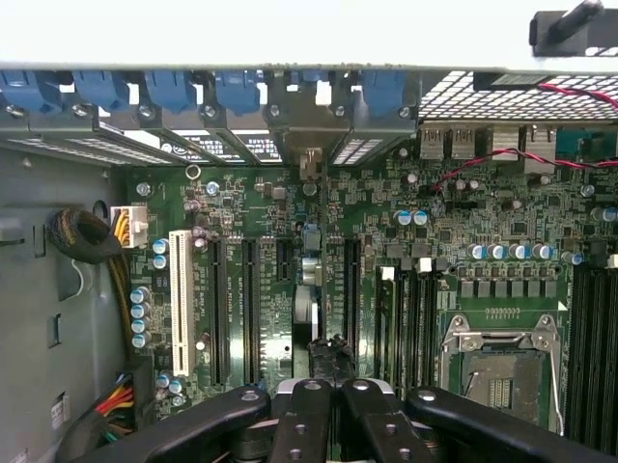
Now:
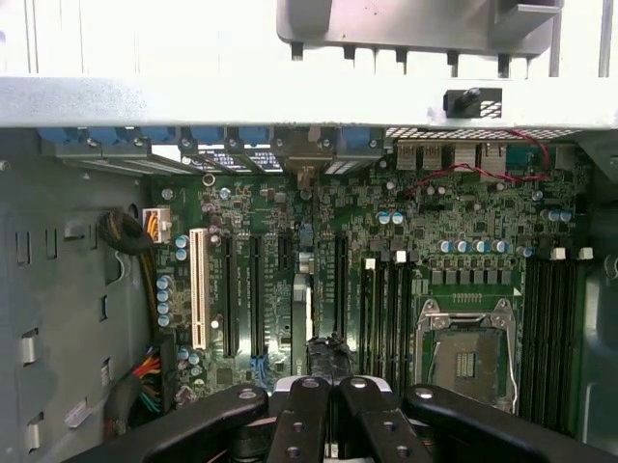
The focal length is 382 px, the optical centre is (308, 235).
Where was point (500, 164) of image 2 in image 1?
[549, 151]
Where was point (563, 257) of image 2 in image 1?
out of view
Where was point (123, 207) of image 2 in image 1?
[84, 204]
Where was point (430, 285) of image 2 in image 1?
[458, 298]
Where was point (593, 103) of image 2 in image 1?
out of view
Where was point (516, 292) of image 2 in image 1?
[561, 307]
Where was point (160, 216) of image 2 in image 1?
[133, 215]
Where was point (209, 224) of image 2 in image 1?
[193, 225]
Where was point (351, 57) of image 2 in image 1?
hidden
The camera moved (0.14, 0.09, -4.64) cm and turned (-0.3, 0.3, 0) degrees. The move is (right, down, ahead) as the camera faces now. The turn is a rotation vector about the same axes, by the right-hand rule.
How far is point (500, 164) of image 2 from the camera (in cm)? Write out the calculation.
In image 1: (549, 151)
Lens distortion: small
Corrected for the turn = (549, 151) rotated by (0.3, -0.3, 0) degrees = (546, 149)
Shift in x = 546 − 500 = 46 px
Pixels from centre = 546 − 308 = 238 px
Depth = (focal length × move right − pixels from centre × move ahead) / shift = (382 × 0.14 − 238 × (-4.64)) / 46 = (53.48 − (-1104.32)) / 46 = 1157.8 / 46 = 25.2 cm
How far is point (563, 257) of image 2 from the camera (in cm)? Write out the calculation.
In image 1: out of view, so can't triangulate
Depth by eye ≈ 26.6 cm
